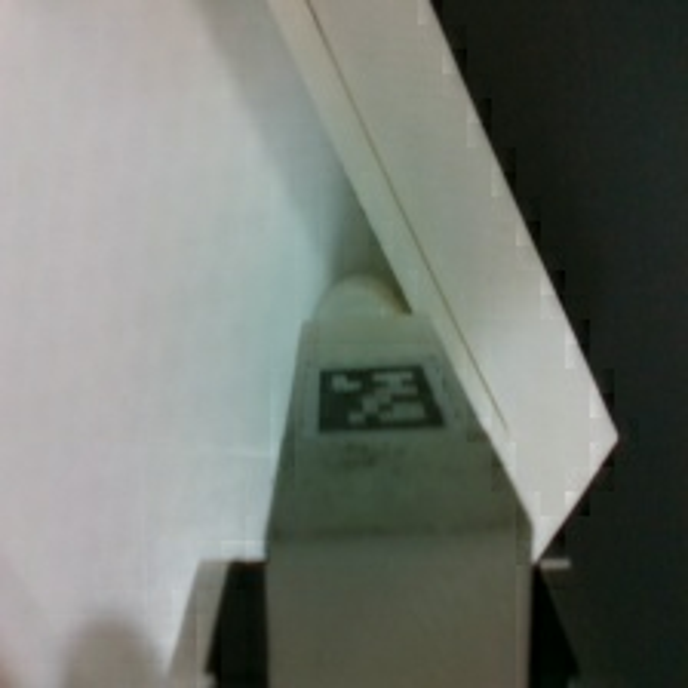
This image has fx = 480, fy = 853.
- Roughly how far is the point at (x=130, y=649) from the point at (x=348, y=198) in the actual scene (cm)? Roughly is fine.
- Approximately 11 cm
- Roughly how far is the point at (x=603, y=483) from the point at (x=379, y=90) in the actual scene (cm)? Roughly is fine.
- Approximately 10 cm
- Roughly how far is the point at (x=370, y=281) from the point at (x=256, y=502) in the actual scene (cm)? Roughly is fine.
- Approximately 5 cm
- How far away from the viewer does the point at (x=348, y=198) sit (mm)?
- Approximately 140 mm
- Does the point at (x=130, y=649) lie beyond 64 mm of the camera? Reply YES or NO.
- YES
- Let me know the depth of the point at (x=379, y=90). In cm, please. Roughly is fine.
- Approximately 11 cm
